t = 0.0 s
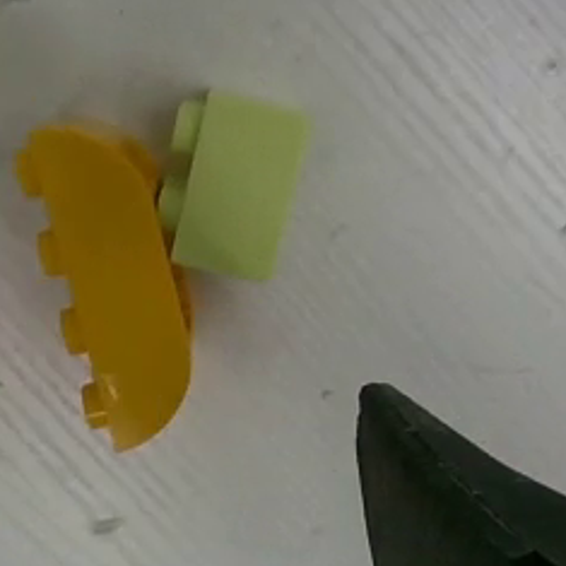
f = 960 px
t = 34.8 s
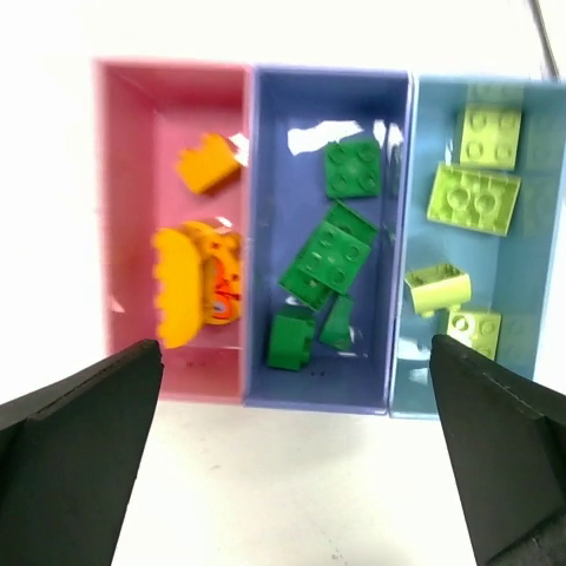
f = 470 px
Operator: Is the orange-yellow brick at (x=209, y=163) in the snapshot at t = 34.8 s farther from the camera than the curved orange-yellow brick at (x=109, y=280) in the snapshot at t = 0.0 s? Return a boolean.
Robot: true
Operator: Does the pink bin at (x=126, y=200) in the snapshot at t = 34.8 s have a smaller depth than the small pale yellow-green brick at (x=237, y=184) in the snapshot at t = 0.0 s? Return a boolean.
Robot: false
